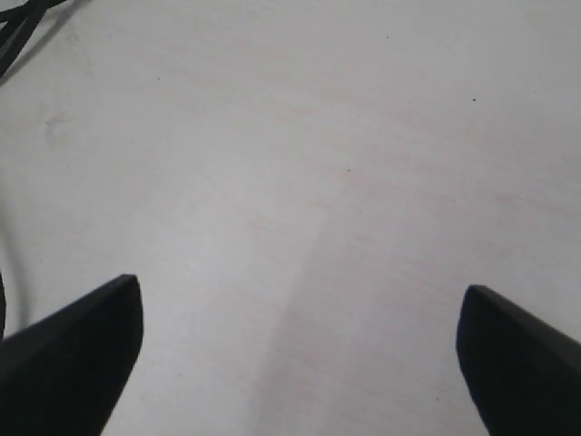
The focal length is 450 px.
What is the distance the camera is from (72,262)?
0.270 meters

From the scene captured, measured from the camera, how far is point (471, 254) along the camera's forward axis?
26.7 cm

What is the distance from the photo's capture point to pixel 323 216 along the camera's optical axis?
0.274 meters

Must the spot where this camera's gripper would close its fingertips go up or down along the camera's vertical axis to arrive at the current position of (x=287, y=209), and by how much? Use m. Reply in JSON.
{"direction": "up", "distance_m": 0.028}

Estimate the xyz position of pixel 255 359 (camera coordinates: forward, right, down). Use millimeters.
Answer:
(255, -20, 90)

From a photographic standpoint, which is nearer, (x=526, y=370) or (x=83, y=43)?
(x=526, y=370)

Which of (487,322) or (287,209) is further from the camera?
(287,209)

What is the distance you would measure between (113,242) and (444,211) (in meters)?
0.201

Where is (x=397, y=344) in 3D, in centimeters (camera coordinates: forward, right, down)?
(25.6, 6.1, 8.2)

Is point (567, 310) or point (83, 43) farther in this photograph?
point (83, 43)

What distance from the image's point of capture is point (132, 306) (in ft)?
0.371

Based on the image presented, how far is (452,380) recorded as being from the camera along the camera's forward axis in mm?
251

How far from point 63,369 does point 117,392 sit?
28 millimetres

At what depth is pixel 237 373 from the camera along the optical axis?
25.3 centimetres

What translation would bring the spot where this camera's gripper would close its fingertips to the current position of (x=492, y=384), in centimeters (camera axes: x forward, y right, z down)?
(-1.7, 4.4, 0.8)

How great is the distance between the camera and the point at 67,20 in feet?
1.018

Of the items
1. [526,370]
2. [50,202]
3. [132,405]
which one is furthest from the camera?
[50,202]

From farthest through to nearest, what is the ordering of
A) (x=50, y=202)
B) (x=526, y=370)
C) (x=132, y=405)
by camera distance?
(x=50, y=202), (x=132, y=405), (x=526, y=370)

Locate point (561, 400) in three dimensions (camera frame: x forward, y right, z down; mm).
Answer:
(78, 47, 35)

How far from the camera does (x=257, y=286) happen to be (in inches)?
10.41

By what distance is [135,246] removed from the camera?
0.271 m

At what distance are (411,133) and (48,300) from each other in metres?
0.242

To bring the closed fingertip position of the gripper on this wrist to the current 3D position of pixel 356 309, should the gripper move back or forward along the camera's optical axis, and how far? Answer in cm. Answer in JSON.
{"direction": "forward", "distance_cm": 14.1}

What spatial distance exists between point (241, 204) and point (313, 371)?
0.347 feet

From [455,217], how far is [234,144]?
14.4 cm

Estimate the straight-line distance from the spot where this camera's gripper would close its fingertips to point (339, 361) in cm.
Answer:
14.8

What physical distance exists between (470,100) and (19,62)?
299 mm
